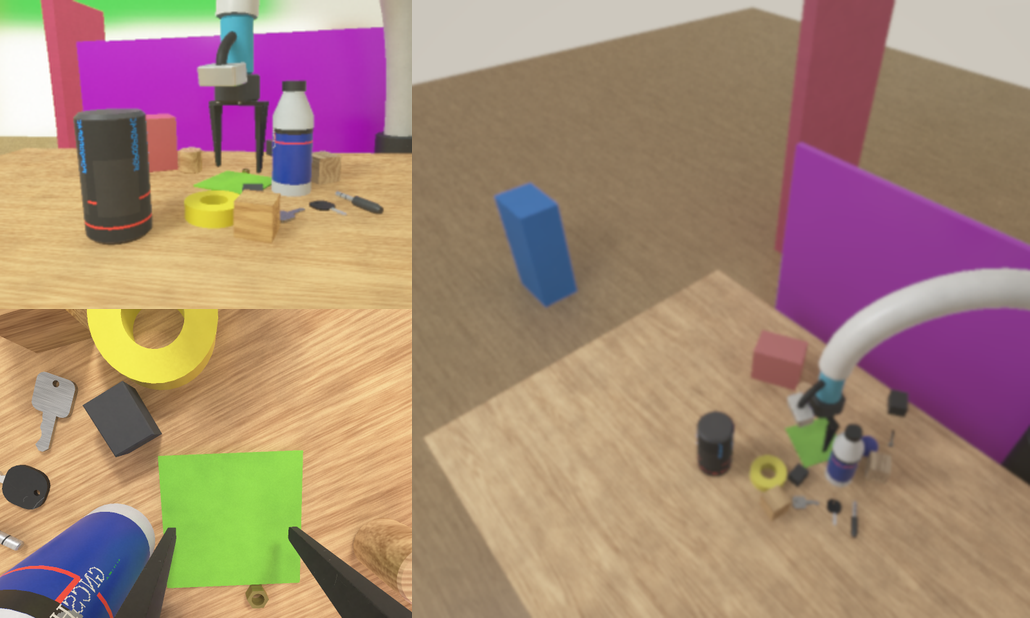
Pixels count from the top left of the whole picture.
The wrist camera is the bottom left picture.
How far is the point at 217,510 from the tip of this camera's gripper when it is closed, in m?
0.02

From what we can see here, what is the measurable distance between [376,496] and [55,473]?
21.0 centimetres

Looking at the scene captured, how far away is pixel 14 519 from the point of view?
145 millimetres

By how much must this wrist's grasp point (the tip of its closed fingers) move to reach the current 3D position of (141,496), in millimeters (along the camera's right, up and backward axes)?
(-57, 18, -19)

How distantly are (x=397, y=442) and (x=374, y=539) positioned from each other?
6.3cm

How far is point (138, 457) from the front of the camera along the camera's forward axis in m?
0.14

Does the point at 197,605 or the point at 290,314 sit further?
the point at 197,605

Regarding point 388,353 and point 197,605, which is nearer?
point 388,353

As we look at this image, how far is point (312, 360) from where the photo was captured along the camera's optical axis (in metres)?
0.13

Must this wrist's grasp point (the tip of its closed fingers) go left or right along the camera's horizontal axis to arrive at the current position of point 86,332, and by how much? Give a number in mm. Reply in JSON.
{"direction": "left", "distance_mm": 82}

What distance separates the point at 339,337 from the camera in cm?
13.1

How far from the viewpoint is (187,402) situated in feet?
0.44

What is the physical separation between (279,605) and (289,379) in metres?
0.15

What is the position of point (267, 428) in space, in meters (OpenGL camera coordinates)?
(0.039, 0.022, -0.138)

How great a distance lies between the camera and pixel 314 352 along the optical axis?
132 mm

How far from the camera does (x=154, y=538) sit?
0.14 metres

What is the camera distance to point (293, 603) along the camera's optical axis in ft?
0.51

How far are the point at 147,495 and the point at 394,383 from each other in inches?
6.68

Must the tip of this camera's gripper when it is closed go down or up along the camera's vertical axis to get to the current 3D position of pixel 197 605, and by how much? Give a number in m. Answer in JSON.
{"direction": "down", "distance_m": 0.060}

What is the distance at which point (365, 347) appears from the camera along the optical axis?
13.1cm

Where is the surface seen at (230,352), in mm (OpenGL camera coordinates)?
(14, 66, -131)

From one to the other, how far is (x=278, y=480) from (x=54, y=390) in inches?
5.78

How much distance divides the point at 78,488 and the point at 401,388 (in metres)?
0.21

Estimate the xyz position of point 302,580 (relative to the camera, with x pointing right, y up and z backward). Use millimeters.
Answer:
(68, -82, -153)
